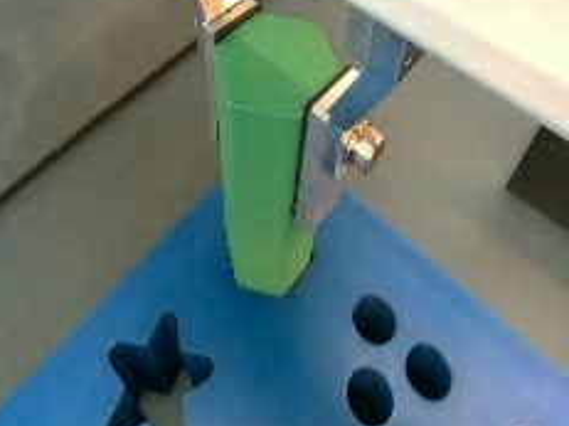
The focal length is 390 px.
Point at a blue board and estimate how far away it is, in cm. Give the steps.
Position in the image: (378, 397)
Edge pixels: (35, 371), (560, 371)
Size in pixels = 560 − 35 = 525 px
True size ≈ 21.7 cm
Depth = focal length × true size / size in pixels = 390 × 21.7 / 525 = 16.1 cm
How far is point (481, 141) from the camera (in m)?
0.278
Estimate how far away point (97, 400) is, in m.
0.157
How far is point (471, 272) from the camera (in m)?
0.232
